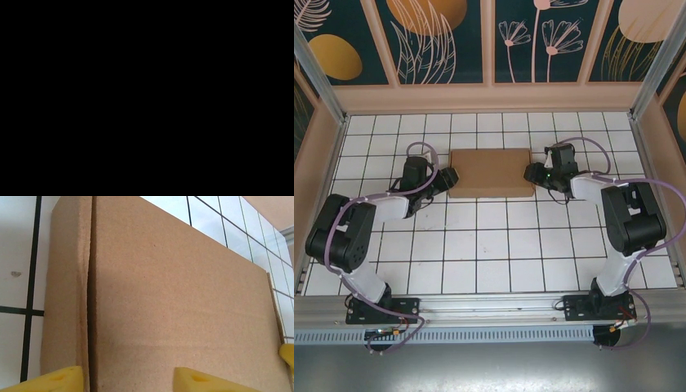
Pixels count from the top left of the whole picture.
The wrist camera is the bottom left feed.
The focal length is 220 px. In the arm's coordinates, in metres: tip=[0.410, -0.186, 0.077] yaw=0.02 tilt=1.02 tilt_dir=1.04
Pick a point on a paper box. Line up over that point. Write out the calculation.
Paper box: pixel (170, 296)
Where the gripper would land: (96, 377)
Gap right in the image ≈ 0.062 m
Gap up in the image ≈ 0.058 m
Image right, in the arm's axes = (cos(yaw), sin(yaw)) = (cos(0.02), sin(0.02)) = (1.000, 0.020)
Image up, in the arm's axes = (-sin(yaw), cos(yaw)) = (-0.020, 1.000)
Move = gap right × image right + gap up × image up = 0.062 × (1.000, 0.020) + 0.058 × (-0.020, 1.000) = (0.061, 0.059) m
Goal = tip + move = (0.410, -0.186) + (0.061, 0.059) = (0.471, -0.127) m
Length of the move = √(0.061² + 0.059²) = 0.085 m
Lined up before moving (within 0.02 m)? 0.085 ≥ 0.02, so no
